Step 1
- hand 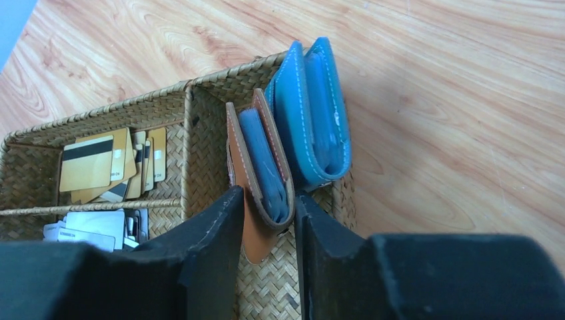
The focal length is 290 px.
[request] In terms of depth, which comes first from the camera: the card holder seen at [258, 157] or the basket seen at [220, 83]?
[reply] card holder
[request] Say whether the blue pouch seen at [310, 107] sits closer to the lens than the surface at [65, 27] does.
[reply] Yes
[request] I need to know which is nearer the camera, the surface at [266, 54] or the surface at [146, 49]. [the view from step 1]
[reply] surface at [266, 54]
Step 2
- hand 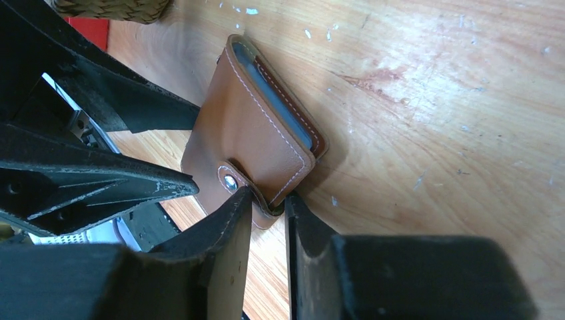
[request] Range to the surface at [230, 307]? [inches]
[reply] 3.4
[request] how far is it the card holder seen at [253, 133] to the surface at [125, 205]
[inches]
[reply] 3.4
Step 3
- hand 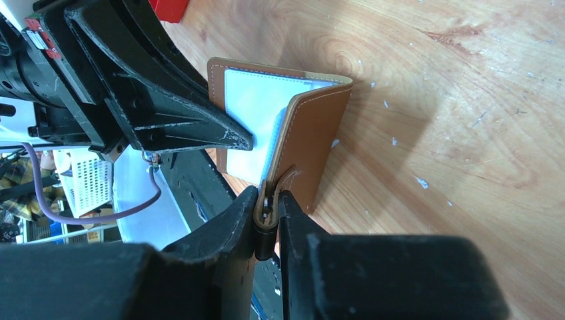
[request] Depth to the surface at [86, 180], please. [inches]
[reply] 31.9
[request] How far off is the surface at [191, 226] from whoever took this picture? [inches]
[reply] 15.4
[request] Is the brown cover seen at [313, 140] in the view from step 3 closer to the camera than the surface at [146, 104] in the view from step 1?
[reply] Yes
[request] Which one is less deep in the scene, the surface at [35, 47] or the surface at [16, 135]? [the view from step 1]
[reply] surface at [16, 135]
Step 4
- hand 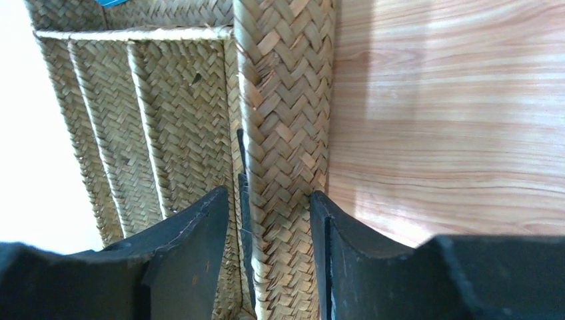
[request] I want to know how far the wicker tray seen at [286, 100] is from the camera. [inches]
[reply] 4.6
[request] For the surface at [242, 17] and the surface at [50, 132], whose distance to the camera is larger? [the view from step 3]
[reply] surface at [50, 132]
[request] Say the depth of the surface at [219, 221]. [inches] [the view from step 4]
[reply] 4.9
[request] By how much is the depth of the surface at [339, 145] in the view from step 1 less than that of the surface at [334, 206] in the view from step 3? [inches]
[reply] 2.3
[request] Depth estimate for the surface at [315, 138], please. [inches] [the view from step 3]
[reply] 6.2
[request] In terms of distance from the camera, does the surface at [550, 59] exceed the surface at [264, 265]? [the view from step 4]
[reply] No
